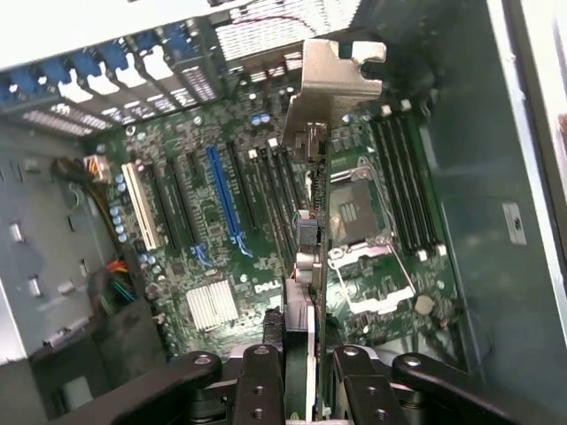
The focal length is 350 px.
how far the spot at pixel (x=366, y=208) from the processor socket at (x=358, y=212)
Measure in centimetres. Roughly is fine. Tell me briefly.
Around 1 cm, point to point.
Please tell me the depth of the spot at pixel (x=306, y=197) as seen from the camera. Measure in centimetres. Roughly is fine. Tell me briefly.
Approximately 35 cm.
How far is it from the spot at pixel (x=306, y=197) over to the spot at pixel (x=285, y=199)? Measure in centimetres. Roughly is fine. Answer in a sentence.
My estimate is 2 cm.
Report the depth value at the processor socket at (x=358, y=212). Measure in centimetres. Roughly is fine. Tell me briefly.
Approximately 35 cm.
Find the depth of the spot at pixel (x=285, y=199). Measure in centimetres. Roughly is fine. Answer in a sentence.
It's about 35 cm away.
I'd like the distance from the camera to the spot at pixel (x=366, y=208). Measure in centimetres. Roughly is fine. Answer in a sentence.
Its depth is about 35 cm.
